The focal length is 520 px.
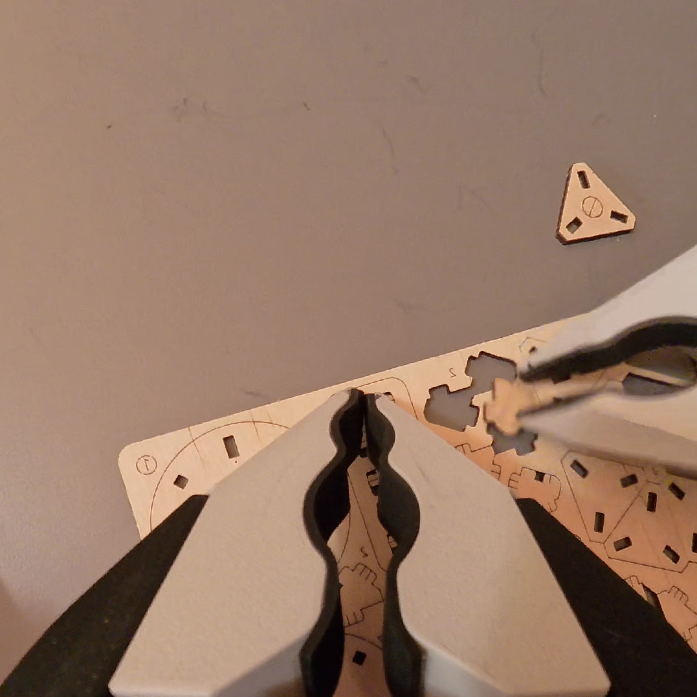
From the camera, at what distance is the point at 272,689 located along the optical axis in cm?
5.9

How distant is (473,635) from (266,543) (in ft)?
0.119

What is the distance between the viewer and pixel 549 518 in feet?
0.284

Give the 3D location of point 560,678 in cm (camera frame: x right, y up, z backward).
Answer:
(2.7, -4.2, -5.8)

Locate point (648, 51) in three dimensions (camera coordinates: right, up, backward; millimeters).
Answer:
(112, 104, -215)

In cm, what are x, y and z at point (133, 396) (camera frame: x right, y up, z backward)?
(-5.9, -1.6, -14.8)

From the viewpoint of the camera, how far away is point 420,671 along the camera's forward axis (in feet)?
0.205

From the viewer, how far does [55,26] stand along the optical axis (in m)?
0.181

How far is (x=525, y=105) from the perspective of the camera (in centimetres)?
19.9

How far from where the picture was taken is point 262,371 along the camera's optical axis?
15.5 cm

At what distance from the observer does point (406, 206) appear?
180mm

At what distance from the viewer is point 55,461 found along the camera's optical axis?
0.139m

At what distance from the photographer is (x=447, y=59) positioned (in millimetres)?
200
